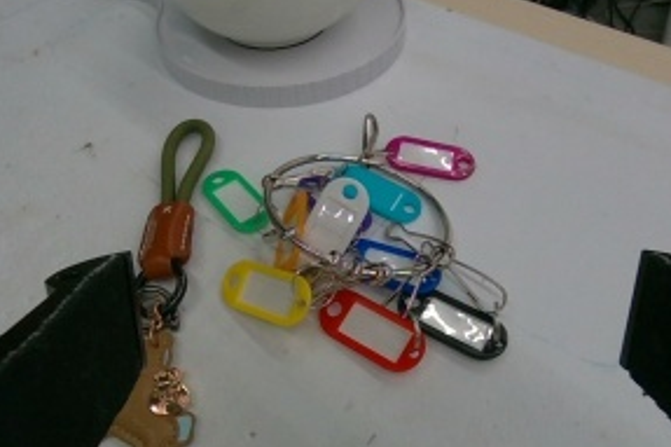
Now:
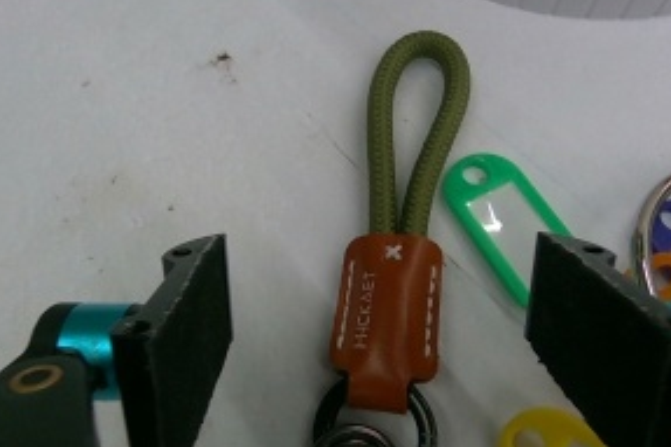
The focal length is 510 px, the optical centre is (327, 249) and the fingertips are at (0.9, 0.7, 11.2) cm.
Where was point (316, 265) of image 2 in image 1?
[136, 228]
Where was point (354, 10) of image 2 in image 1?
[159, 116]
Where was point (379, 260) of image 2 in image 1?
[160, 214]
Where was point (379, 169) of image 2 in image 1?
[166, 181]
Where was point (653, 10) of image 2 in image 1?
[310, 101]
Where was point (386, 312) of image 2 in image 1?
[164, 236]
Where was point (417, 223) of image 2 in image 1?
[183, 199]
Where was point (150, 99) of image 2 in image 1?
[46, 169]
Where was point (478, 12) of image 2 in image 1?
[224, 110]
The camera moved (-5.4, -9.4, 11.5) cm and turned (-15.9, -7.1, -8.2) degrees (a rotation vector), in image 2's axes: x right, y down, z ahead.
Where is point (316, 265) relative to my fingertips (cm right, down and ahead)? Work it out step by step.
In image 1: (136, 228)
Lens distortion: small
With the camera's turn undone = (136, 228) rotated by (15.9, 7.1, 8.2) degrees = (212, 61)
Disparity in y = 61 - 265 = -204 px
Pixels from centre = 61 - 249 = -188 px
Depth = (focal length · move down - pixels from centre · move ahead) / disparity = (510 · (-9.4) - (-188) · 11.5) / (-204) = (-4794 - (-2162)) / (-204) = -2632 / (-204) = 12.9 cm
Right of the camera = (x - centre x) · depth / focal length = (316 - 327) · 12.9 / 510 = -0.3 cm
Down from the camera = (y - centre y) · depth / focal length = (265 - 249) · 12.9 / 510 = 0.4 cm
Offset = (right, down, depth) - fingertips = (-0.3, 0.4, 12.9) - (0.9, 0.7, 11.2) = (-1.2, -0.3, 1.7) cm
Is that point where the fingertips would close? no
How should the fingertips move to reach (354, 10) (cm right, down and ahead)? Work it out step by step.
In image 1: (159, 116)
Lens distortion: small
With the camera's turn undone = (159, 116) rotated by (15.9, 7.1, 8.2) degrees = (243, -65)
Disparity in x = 243 - 354 = -111 px
Pixels from centre = 243 - 327 = -84 px
Depth = (focal length · move right - pixels from centre · move ahead) / disparity = (510 · (-5.4) - (-84) · 11.5) / (-111) = (-2754 - (-966)) / (-111) = -1788 / (-111) = 16.1 cm
Right of the camera = (x - centre x) · depth / focal length = (354 - 327) · 16.1 / 510 = 0.9 cm
Down from the camera = (y - centre y) · depth / focal length = (10 - 249) · 16.1 / 510 = -7.5 cm
Offset = (right, down, depth) - fingertips = (0.9, -7.5, 16.1) - (0.9, 0.7, 11.2) = (0.0, -8.2, 4.9) cm
Is that point where the fingertips would close? no
